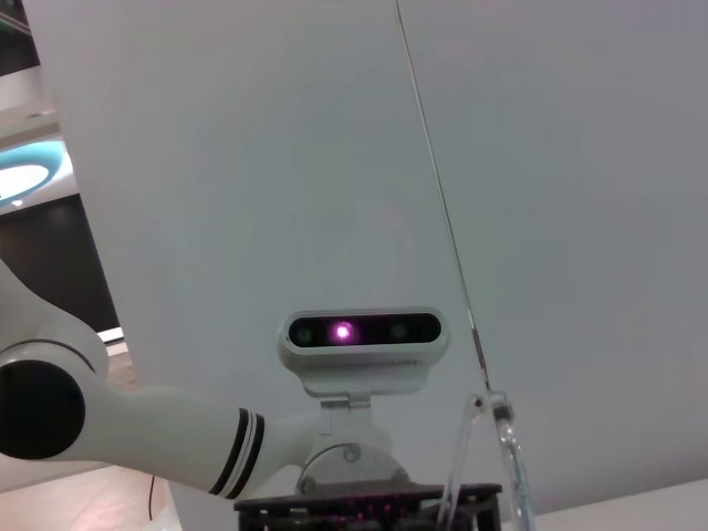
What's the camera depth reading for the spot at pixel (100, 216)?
77.9 centimetres
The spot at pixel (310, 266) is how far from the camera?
75.8 centimetres
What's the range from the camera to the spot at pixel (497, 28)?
72.1 centimetres
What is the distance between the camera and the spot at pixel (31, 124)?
305.2 centimetres
